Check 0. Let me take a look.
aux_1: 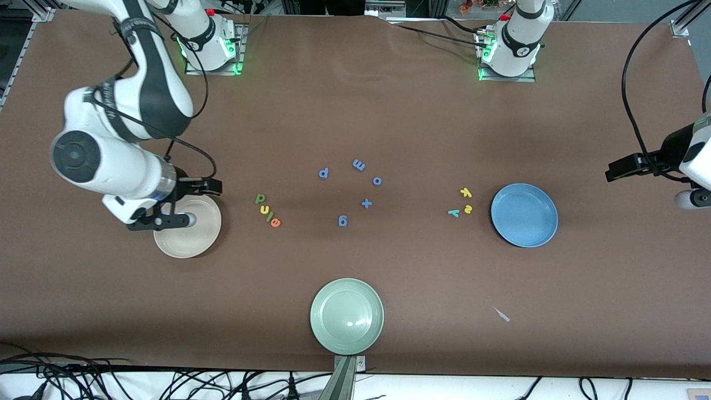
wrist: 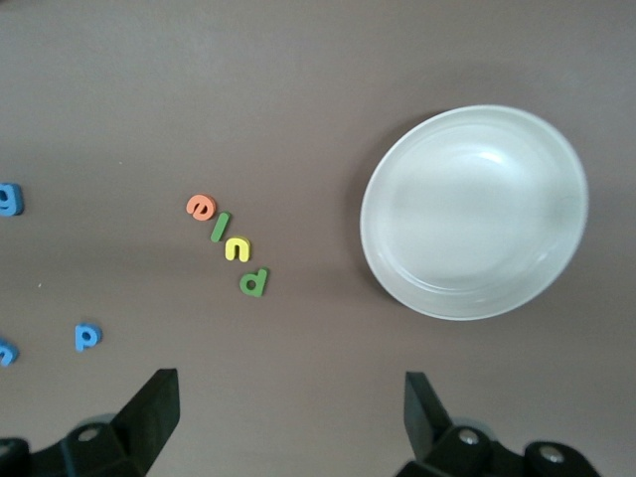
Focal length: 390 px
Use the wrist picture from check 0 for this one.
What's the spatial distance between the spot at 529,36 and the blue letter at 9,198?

503 millimetres

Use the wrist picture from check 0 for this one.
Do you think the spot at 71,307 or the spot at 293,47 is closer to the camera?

the spot at 293,47

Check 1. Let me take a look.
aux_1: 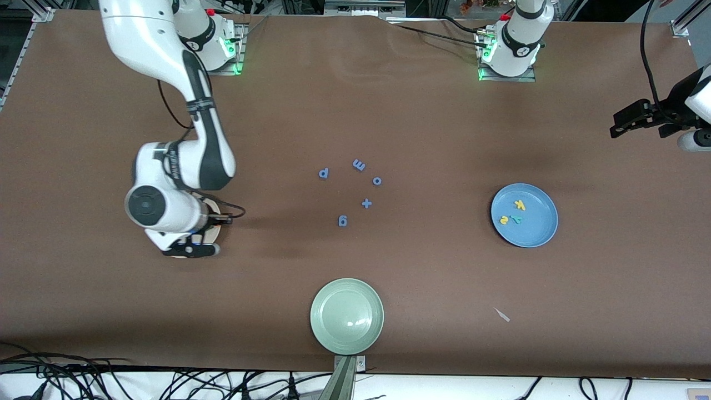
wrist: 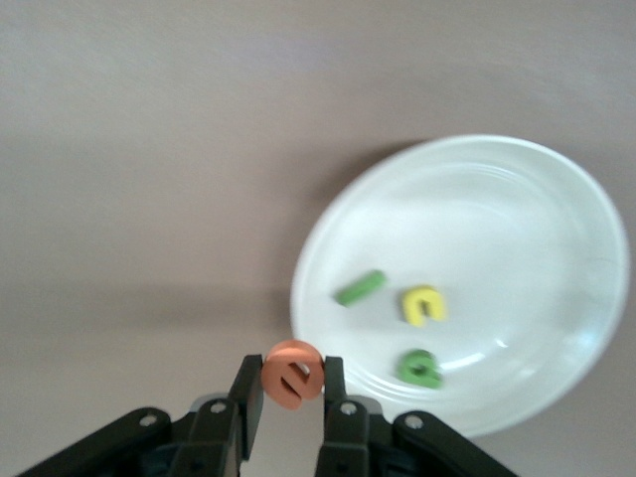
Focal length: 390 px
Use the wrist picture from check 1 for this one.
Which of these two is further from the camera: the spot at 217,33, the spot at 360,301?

the spot at 360,301

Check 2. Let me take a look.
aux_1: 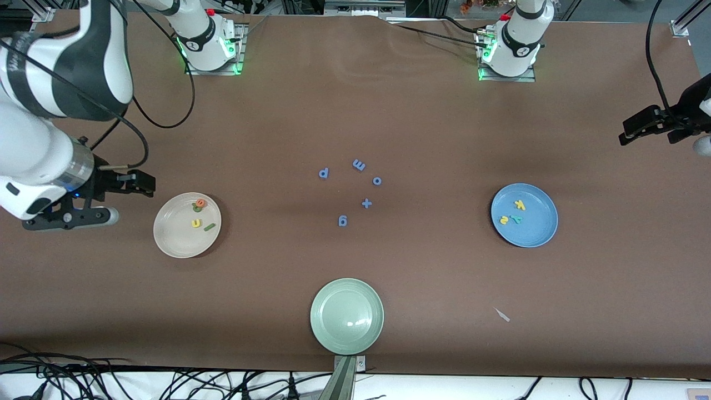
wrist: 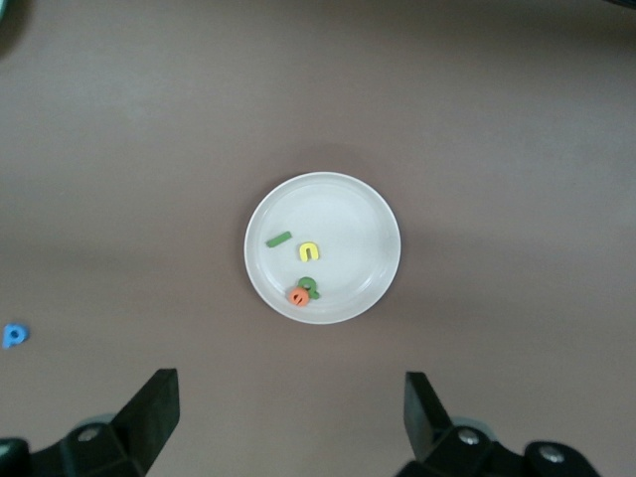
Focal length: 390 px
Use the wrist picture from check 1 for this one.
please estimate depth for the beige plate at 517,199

226 millimetres

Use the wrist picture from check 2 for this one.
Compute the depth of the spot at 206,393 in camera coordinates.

546 millimetres

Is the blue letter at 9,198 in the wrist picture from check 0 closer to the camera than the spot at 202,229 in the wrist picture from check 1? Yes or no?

no

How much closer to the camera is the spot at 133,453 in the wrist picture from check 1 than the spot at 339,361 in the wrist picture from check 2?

449 millimetres

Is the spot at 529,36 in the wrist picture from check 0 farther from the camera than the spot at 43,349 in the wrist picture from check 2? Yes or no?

no

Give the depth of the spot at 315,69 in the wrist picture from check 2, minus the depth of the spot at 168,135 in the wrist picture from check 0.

104 millimetres

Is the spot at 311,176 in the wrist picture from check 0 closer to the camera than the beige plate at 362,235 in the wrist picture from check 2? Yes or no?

yes

